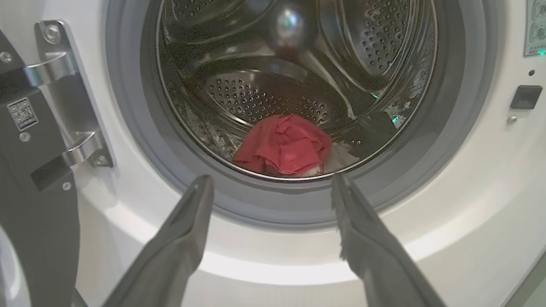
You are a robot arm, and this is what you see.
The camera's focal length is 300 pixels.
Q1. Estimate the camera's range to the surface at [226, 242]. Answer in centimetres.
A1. 38.2 centimetres

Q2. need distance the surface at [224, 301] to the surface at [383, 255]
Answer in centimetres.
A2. 41.2 centimetres

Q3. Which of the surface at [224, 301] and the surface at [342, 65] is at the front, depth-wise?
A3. the surface at [224, 301]

